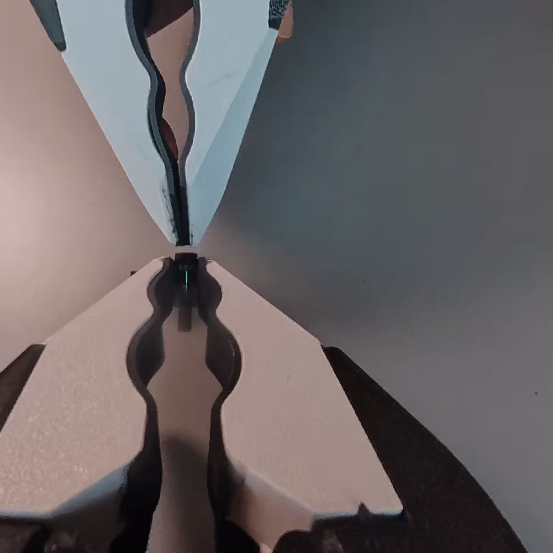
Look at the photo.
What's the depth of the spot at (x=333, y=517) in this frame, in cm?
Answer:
6.5 cm
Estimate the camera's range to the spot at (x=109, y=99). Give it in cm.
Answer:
12.3 cm
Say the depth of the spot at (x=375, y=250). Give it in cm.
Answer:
17.4 cm
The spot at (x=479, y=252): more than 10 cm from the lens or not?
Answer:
Yep
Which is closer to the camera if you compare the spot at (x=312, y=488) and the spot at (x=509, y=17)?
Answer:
The spot at (x=312, y=488)
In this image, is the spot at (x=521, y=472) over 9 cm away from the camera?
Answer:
Yep
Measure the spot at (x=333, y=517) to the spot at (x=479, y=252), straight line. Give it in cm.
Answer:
13.1 cm
